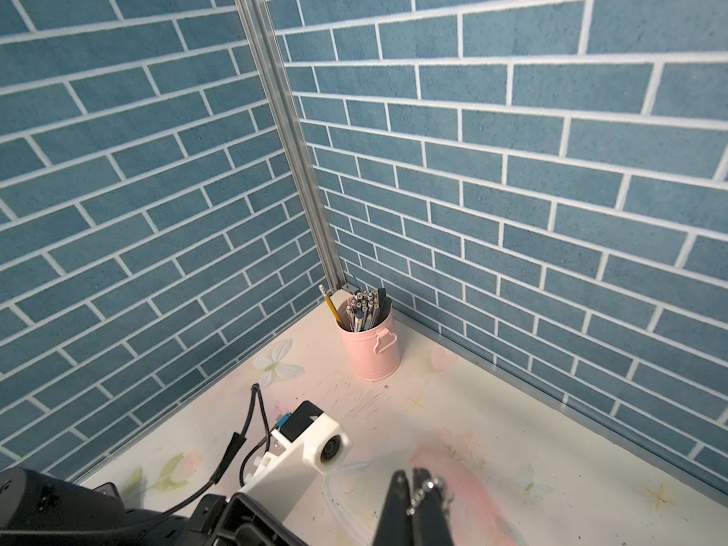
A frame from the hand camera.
| depth reading for the spot at (402, 447) | 0.486 metres |
| excess range of the spot at (314, 278) relative to the spot at (569, 30) | 0.550 metres |
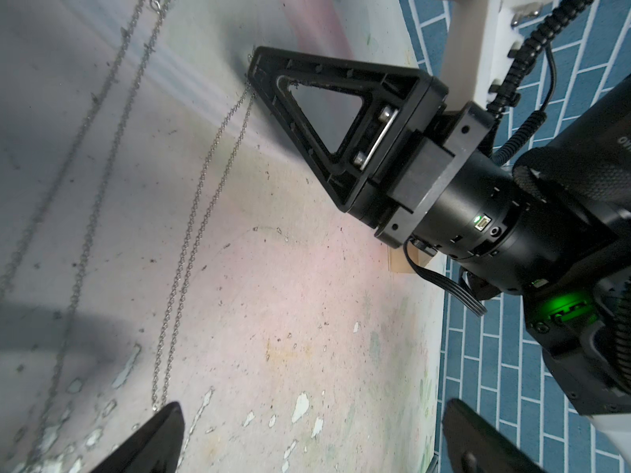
| depth reading for the spot at (53, 69) | 0.090 metres |
| excess range of the spot at (509, 223) relative to the spot at (71, 101) | 0.030 metres |
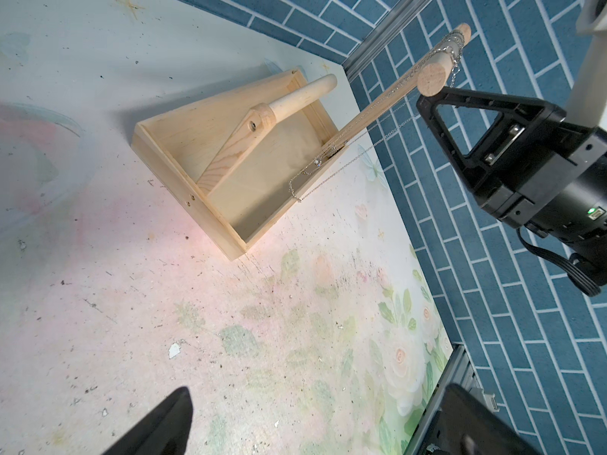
| depth reading for the spot at (316, 227) | 0.413 metres |
| excess range of the spot at (475, 295) relative to the spot at (275, 255) | 0.234 metres |
